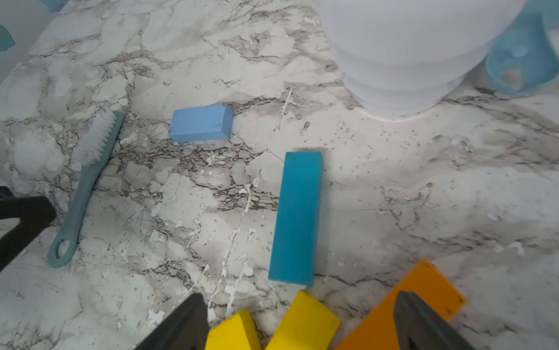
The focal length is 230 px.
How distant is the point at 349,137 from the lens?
0.194 metres

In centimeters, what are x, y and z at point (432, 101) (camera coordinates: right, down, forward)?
(11.2, -5.0, 16.4)

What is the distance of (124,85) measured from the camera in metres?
0.317

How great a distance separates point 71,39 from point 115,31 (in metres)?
0.095

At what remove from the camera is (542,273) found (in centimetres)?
12.5

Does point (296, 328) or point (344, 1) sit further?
point (296, 328)

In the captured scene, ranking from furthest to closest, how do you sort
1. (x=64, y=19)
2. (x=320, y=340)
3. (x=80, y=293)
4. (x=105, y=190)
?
1. (x=64, y=19)
2. (x=105, y=190)
3. (x=80, y=293)
4. (x=320, y=340)

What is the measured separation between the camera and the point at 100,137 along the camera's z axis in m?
0.270

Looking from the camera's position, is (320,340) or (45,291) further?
(45,291)

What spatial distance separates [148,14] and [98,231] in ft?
0.987

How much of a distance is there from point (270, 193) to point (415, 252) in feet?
0.373

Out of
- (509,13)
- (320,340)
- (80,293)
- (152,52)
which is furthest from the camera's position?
(152,52)

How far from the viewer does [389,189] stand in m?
0.169

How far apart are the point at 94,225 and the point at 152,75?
17.5 cm

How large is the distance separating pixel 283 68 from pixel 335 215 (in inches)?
6.02

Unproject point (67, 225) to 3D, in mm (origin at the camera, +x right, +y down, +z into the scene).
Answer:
(-212, 48, 252)

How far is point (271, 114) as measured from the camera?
0.744ft

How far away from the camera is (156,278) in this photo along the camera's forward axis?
8.01 inches

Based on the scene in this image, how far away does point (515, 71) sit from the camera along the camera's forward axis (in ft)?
0.455

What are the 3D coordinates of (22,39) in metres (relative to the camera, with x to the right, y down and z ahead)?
(-0.470, -0.231, 0.465)

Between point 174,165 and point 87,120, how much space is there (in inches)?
6.41

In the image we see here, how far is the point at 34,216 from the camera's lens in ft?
0.437

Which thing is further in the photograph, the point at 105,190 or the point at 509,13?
the point at 105,190
